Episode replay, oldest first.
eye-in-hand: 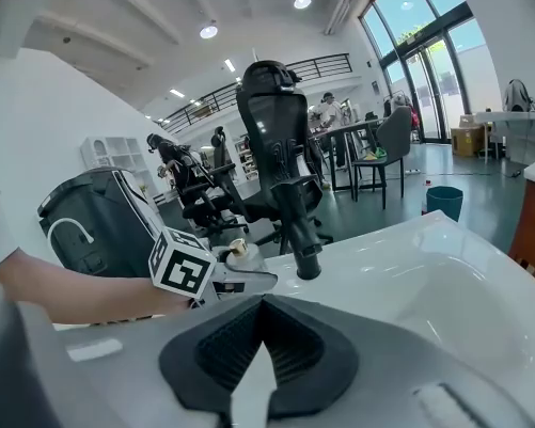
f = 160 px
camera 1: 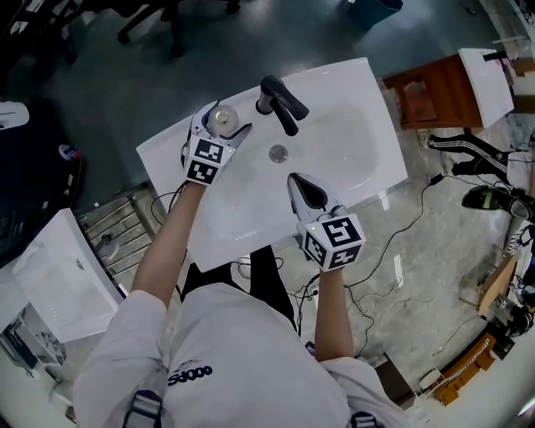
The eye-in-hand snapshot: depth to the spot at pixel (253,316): 9.1 centimeters
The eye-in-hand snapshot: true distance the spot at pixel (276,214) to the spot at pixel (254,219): 14.3 centimeters
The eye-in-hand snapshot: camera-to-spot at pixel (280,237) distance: 114.8 centimeters
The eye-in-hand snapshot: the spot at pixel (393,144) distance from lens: 96.3 centimeters
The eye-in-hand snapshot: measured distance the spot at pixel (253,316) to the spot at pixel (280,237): 106.7 centimeters
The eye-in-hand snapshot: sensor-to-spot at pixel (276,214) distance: 86.7 centimeters
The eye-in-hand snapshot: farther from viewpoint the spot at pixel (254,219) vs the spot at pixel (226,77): The spot at pixel (226,77)
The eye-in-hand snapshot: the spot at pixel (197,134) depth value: 489.4 centimeters
